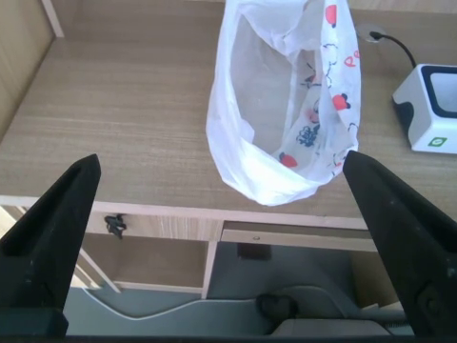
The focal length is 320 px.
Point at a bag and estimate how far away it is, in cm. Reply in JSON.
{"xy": [287, 96], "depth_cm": 49.8}
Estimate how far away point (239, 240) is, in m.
0.52
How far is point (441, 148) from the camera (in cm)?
43.4
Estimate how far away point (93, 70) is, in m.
0.53
